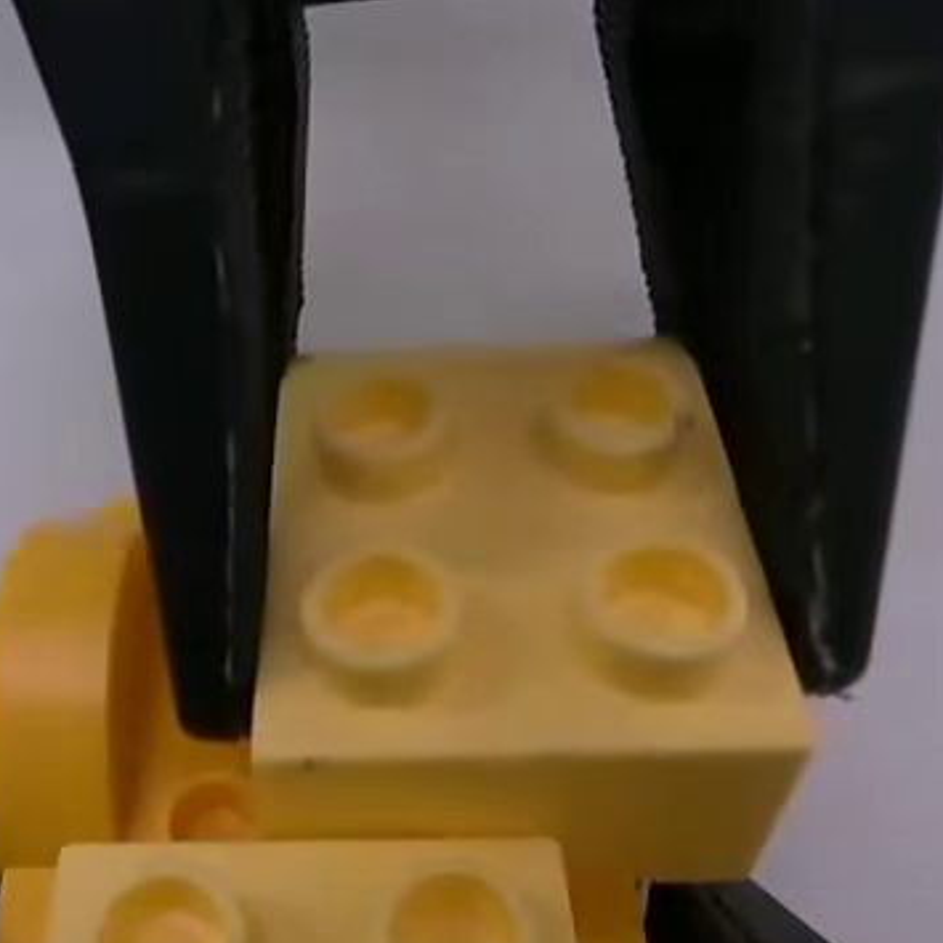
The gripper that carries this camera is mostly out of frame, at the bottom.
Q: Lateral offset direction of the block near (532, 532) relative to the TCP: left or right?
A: right
